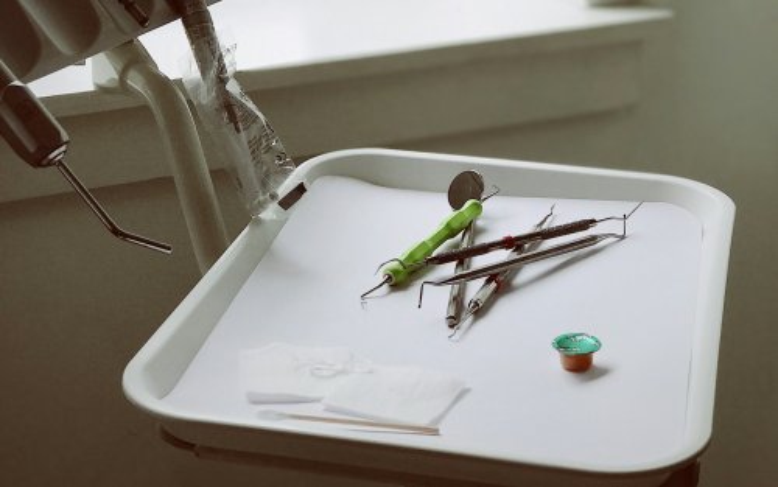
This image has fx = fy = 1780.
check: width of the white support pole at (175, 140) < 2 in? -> yes
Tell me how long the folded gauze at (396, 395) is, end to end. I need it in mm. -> around 81 mm
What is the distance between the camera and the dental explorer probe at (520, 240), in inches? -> 46.4 in or so.
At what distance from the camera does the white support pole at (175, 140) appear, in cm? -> Somewhere near 118.2 cm.
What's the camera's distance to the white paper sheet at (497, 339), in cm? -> Maybe 109.5 cm.
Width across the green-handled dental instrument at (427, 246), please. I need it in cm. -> It's about 1.1 cm across.
